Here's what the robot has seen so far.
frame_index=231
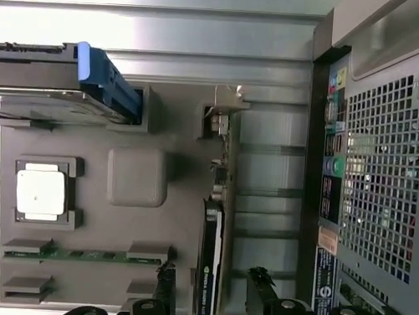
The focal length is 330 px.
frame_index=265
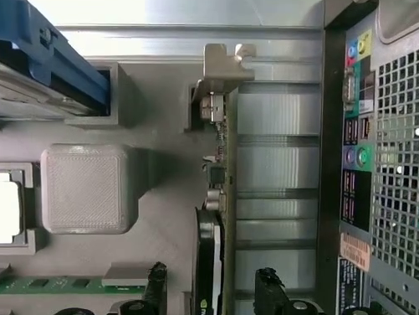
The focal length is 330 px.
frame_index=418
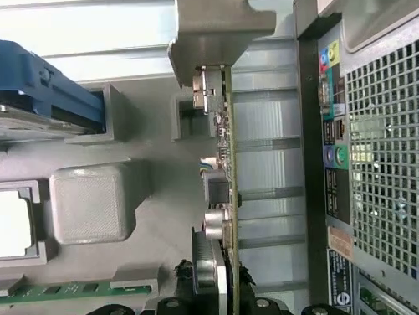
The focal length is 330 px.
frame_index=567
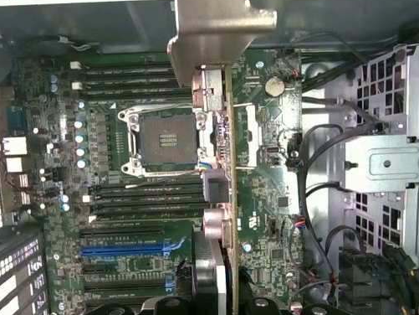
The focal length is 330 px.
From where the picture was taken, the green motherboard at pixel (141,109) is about 343 mm away.
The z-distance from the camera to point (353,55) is 356 mm.
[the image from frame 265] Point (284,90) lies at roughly 250 mm from the camera.
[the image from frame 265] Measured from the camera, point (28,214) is 224 mm away.
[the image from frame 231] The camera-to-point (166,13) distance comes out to 303 mm.
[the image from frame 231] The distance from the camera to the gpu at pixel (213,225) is 226 mm.
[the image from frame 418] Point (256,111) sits 268 mm from the camera.
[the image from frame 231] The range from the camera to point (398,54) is 202 mm.
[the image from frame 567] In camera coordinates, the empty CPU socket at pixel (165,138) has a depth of 345 mm.
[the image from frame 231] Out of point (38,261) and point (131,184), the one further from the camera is point (38,261).
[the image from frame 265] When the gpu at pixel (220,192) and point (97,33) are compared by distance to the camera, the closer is the gpu at pixel (220,192).
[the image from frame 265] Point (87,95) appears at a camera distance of 169 mm.
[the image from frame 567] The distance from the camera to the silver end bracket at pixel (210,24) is 94 mm.
